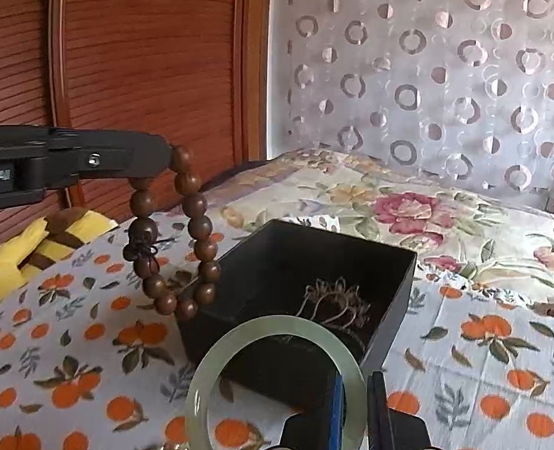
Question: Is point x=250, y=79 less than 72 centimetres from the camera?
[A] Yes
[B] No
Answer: B

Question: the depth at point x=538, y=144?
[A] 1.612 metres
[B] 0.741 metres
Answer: A

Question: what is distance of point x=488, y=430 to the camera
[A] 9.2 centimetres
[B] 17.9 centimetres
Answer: B

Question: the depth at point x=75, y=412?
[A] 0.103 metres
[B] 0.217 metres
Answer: B

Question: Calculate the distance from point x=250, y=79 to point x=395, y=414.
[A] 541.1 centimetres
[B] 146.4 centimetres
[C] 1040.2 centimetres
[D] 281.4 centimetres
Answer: B

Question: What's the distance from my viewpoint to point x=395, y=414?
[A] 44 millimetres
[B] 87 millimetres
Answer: B

